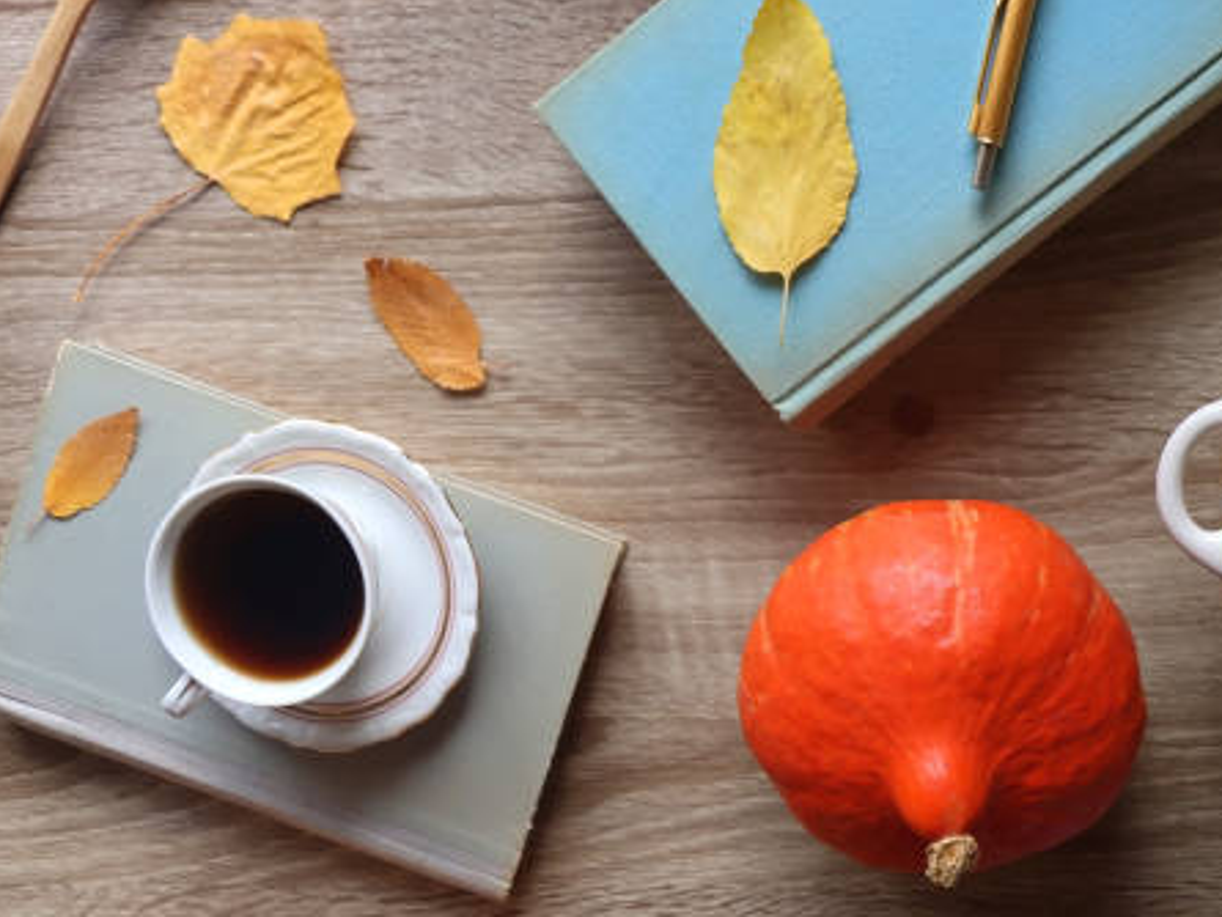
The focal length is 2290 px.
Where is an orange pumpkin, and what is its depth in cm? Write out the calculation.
Position in the image: (943, 687)
Opposite edges: (742, 657), (1143, 723)
Apparent size = sqrt((1143 - 742)^2 + (723 - 657)^2) = 406 px
Physical size ≈ 12.1 cm
Distance = focal length * physical size / apparent size = 2290 * 12.1 / 406 = 68.2 cm
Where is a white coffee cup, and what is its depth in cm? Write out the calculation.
Position in the image: (188, 630)
Opposite edges: (221, 479), (262, 706)
Apparent size = sqrt((262 - 221)^2 + (706 - 479)^2) = 231 px
Physical size ≈ 7.1 cm
Distance = focal length * physical size / apparent size = 2290 * 7.1 / 231 = 70.4 cm
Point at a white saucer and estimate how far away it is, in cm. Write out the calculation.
Position in the image: (402, 572)
Opposite edges: (344, 426), (399, 734)
Apparent size = sqrt((399 - 344)^2 + (734 - 426)^2) = 313 px
Physical size ≈ 10.0 cm
Distance = focal length * physical size / apparent size = 2290 * 10.0 / 313 = 73.2 cm
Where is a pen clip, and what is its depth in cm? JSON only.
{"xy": [989, 53], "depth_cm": 72.0}
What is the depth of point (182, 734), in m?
0.76
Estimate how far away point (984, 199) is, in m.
0.72
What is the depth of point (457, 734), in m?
0.75
